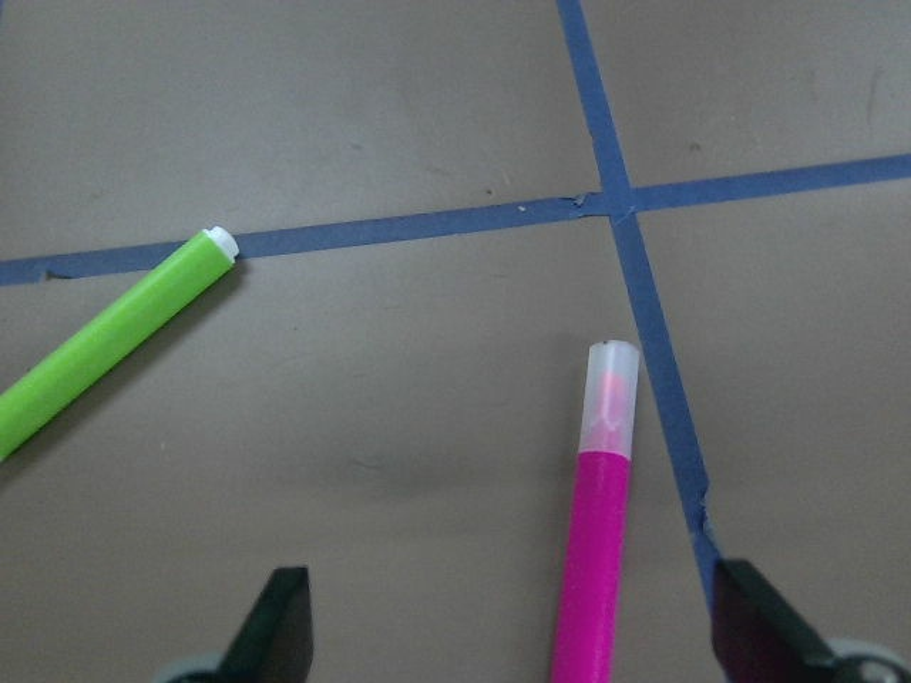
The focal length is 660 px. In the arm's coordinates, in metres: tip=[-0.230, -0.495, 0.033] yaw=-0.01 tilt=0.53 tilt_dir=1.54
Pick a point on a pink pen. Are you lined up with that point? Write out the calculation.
Pink pen: pixel (584, 648)
Spot straight below the gripper: (499, 588)
Error right in the image ≈ 0.021 m
Error up in the image ≈ -0.016 m
Image right, in the arm's axes = (cos(yaw), sin(yaw)) = (cos(-0.01), sin(-0.01)) = (1.000, -0.010)
Image up, in the arm's axes = (-sin(yaw), cos(yaw)) = (0.010, 1.000)
Move = error right * image right + error up * image up = 0.021 * (1.000, -0.010) + (-0.016) * (0.010, 1.000) = (0.021, -0.016) m
Target = tip + move = (-0.230, -0.495) + (0.021, -0.016) = (-0.209, -0.511) m
Length of the move = sqrt(0.021^2 + (-0.016)^2) = 0.026 m
Lined up (within 0.02 m)? 0.026 >= 0.02, so no
